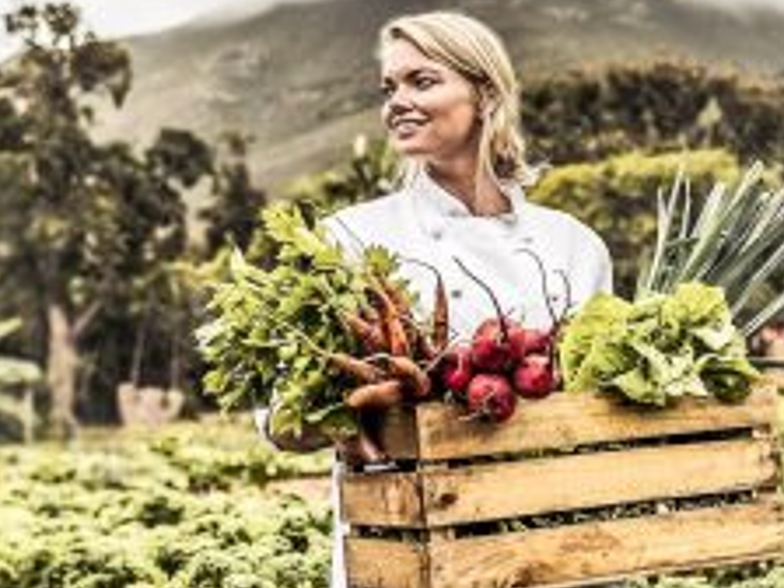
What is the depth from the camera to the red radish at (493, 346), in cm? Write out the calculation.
Opposite edges: (493, 319), (493, 373)
Real span across the view ≈ 7.9 cm
Span in pixels = 373 - 319 = 54 px
Focal length ≈ 1810 px
Depth = focal length * real span / span in pixels = 1810 * 7.9 / 54 = 264.8 cm
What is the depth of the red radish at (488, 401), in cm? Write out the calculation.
Opposite edges: (465, 398), (517, 398)
Real span across the view ≈ 7.3 cm
Span in pixels = 517 - 465 = 52 px
Depth = focal length * real span / span in pixels = 1810 * 7.3 / 52 = 254.1 cm
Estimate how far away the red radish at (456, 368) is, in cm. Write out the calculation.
Opposite edges: (456, 347), (456, 397)
Real span across the view ≈ 7.2 cm
Span in pixels = 397 - 347 = 50 px
Depth = focal length * real span / span in pixels = 1810 * 7.2 / 50 = 260.6 cm
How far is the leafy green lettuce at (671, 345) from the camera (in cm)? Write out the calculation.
Opposite edges: (558, 356), (745, 339)
Real span across the view ≈ 28.5 cm
Span in pixels = sqrt((745 - 558)^2 + (356 - 339)^2) = 188 px
Depth = focal length * real span / span in pixels = 1810 * 28.5 / 188 = 274.4 cm
